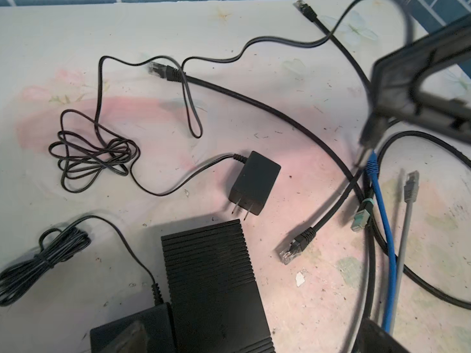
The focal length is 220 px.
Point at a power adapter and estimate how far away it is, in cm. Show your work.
Pixel: (251, 189)
Opposite edges: (242, 207), (267, 158)
Apparent size = sqrt((267 - 242)**2 + (207 - 158)**2) = 55 px
Physical size ~ 5.4 cm
Depth = focal length * physical size / apparent size = 220 * 5.4 / 55 = 21.6 cm
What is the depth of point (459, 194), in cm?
30.9
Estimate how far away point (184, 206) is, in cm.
21.3
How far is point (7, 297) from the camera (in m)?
0.14
